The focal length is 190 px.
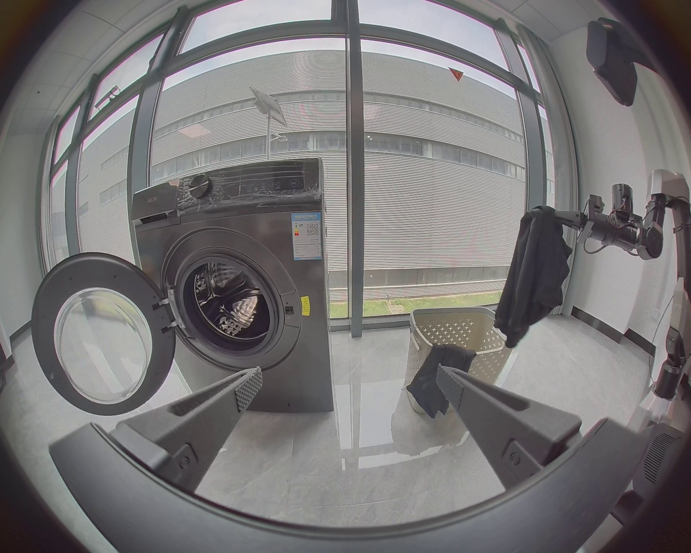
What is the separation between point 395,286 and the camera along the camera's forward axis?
1210 millimetres

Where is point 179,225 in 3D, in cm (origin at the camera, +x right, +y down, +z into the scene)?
(-43.2, -13.3, 37.9)

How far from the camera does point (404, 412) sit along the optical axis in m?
0.613

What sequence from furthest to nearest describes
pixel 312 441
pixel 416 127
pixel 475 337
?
pixel 416 127, pixel 475 337, pixel 312 441

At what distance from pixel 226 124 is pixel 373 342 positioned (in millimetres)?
1600

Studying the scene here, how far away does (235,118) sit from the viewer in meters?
0.800

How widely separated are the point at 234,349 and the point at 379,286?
2.955 ft

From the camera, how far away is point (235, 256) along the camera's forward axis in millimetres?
429

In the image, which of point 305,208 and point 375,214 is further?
point 375,214

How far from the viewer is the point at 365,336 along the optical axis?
3.735 feet

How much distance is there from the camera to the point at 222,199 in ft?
1.205

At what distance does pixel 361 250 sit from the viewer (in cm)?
96.8

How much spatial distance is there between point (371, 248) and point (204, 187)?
2.991 ft

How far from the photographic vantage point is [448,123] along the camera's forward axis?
896mm

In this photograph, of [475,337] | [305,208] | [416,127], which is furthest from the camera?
[416,127]

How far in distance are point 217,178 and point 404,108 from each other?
3.723 ft

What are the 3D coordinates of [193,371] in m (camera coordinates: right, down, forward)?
(-0.557, 0.346, 0.521)

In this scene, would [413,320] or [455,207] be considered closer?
[413,320]

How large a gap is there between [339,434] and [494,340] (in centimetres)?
70.2

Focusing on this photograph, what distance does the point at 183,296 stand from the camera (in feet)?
1.456

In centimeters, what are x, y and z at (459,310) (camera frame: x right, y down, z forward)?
(48.1, 14.2, 70.7)

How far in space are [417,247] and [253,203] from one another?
39.81 inches

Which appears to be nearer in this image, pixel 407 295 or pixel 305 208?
pixel 305 208
